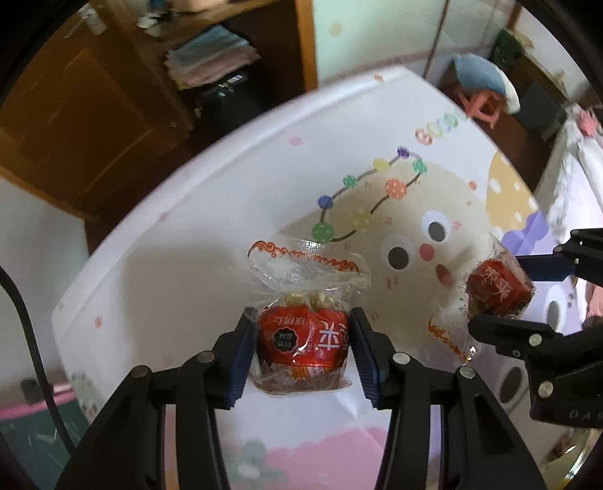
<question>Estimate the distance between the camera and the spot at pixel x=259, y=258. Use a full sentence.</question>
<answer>Measured from the camera, the spot at pixel x=259, y=258 is 12.6cm away.</answer>
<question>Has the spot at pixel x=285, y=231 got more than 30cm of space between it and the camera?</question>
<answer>no</answer>
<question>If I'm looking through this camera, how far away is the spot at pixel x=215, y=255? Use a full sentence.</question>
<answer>The scene depth at the spot at pixel x=215, y=255 is 19.1cm.</answer>
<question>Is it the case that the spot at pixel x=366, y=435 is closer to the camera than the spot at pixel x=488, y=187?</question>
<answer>yes</answer>
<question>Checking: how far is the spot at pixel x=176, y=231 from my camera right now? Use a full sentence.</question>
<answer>Looking through the camera, the spot at pixel x=176, y=231 is about 20.0cm away.</answer>
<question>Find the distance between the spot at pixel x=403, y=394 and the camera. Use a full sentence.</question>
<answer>The distance between the lens and the spot at pixel x=403, y=394 is 5.8cm.</answer>
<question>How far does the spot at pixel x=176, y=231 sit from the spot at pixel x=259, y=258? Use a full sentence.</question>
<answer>The segment joining the spot at pixel x=259, y=258 and the spot at pixel x=176, y=231 has a length of 12.3cm.</answer>
